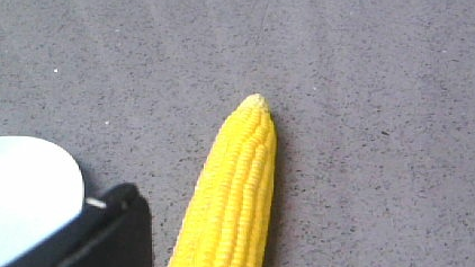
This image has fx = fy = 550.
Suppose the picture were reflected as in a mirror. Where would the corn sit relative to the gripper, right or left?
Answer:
right
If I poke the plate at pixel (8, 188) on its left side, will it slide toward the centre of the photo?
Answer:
yes
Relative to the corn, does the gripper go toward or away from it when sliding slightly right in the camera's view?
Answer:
away from
